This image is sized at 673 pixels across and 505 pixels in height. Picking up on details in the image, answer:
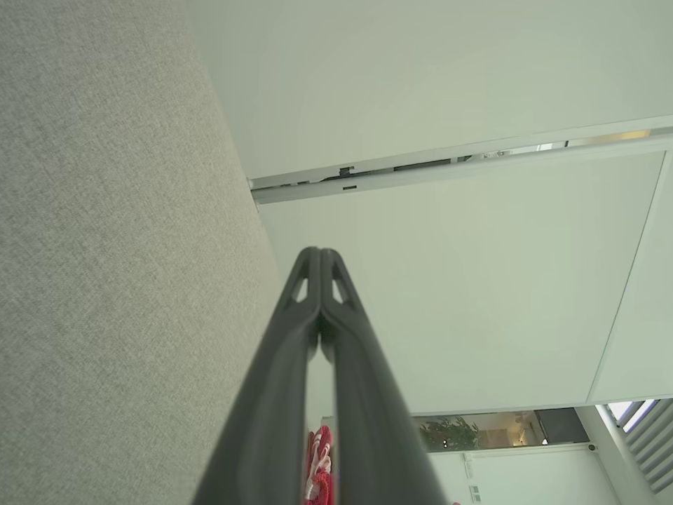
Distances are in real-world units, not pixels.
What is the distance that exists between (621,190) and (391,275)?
0.602m

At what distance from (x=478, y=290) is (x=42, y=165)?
1090 mm

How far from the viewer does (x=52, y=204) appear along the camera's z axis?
0.517 ft

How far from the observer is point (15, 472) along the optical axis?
0.444 ft

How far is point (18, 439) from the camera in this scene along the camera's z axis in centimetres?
13.8

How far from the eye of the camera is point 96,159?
0.187 meters

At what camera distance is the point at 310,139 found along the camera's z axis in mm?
799

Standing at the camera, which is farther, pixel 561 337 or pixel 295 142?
pixel 561 337

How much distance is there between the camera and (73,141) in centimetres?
17.2

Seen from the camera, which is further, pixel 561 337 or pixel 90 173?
pixel 561 337

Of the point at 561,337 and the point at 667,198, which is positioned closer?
the point at 667,198

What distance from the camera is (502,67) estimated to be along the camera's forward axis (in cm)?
70.5

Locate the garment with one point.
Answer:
[318, 462]

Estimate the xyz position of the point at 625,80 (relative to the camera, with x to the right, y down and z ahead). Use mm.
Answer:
(599, -356, 713)

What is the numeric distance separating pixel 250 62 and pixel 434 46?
38.0cm

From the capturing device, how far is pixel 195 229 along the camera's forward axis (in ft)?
0.951

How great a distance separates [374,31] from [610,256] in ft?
2.852

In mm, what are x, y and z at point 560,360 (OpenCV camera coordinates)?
(773, 374, 1234)
